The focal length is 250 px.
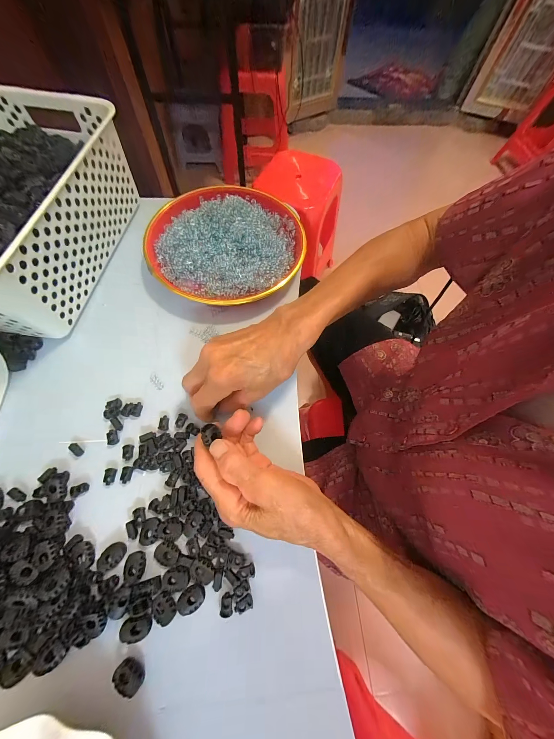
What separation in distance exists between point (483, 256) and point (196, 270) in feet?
1.061

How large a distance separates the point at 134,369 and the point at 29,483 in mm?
144

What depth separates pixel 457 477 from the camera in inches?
7.99

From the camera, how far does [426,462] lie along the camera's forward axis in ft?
0.770

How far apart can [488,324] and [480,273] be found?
0.177 ft

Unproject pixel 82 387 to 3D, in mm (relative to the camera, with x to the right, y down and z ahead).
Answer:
(-228, 21, 297)

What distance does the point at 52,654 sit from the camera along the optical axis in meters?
0.192

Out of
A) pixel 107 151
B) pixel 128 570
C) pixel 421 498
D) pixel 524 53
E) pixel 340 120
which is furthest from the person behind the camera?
pixel 340 120

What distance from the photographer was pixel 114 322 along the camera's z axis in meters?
0.340

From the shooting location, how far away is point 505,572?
0.172 m

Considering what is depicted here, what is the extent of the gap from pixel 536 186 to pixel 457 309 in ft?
0.333

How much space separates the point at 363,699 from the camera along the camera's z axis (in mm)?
630

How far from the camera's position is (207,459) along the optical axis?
0.208 meters

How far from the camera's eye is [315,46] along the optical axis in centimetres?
137.5

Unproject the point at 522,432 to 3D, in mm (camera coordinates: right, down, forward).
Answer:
(158, 40, 163)

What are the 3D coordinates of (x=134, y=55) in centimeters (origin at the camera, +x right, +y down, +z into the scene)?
(-62.0, -135.9, 109.9)

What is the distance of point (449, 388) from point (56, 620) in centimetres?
37.9

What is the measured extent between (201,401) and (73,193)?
27.6cm

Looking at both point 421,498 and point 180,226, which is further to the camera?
point 180,226

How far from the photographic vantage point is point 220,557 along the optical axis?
22.7 cm

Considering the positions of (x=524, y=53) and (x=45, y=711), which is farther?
(x=524, y=53)

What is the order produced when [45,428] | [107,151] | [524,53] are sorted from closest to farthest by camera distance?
1. [45,428]
2. [107,151]
3. [524,53]

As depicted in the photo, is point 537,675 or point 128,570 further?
point 128,570
